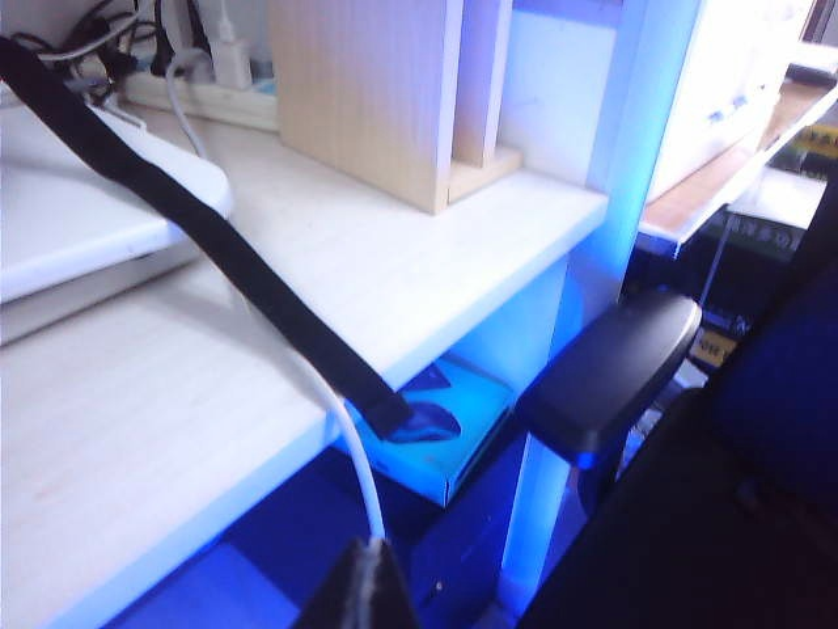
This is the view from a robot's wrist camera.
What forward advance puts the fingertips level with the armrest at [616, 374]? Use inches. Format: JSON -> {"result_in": 12.8}
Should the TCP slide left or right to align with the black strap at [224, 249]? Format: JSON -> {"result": "left"}
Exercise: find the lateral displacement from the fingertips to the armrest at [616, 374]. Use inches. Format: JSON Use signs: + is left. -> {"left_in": -6.0}
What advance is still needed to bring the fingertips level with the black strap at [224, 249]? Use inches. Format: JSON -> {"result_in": 9.7}
